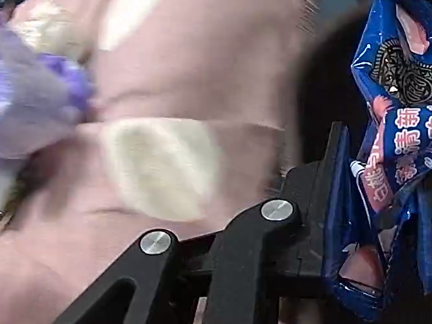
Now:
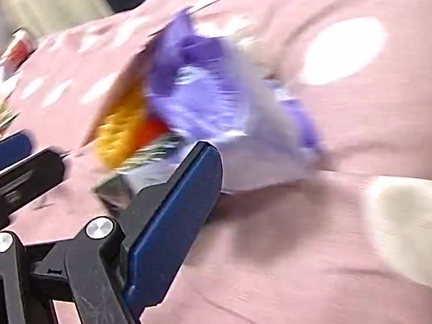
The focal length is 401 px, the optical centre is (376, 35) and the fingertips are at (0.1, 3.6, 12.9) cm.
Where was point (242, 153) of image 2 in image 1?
[14, 122]
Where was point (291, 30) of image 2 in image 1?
[98, 5]
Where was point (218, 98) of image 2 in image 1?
[2, 80]
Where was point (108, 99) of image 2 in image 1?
out of view
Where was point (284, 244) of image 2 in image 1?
[65, 195]
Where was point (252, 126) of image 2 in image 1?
[18, 97]
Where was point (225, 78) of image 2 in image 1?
[8, 62]
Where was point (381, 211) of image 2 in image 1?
[117, 153]
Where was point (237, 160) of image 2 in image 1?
[13, 129]
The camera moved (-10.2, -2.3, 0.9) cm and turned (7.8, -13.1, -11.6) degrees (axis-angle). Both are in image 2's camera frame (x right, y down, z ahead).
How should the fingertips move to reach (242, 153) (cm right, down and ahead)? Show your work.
Match in image 1: (14, 122)
Lens distortion: too large to triangulate
Depth by eye ~ 16.5 cm
Right of the camera ~ -5.9 cm
Down from the camera ~ 5.2 cm
From the fingertips = (right, down, depth) - fingertips = (-5.9, 5.2, 16.5) - (0.1, 3.6, 12.9) = (-6.0, 1.6, 3.6) cm
Is that point where the fingertips would close? no
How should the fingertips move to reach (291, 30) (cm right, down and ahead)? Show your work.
Match in image 1: (98, 5)
Lens distortion: too large to triangulate
Depth by eye ~ 36.1 cm
Right of the camera ~ -7.8 cm
Down from the camera ~ -0.5 cm
From the fingertips = (right, down, depth) - fingertips = (-7.8, -0.5, 36.1) - (0.1, 3.6, 12.9) = (-7.9, -4.1, 23.2) cm
Is that point where the fingertips would close? no
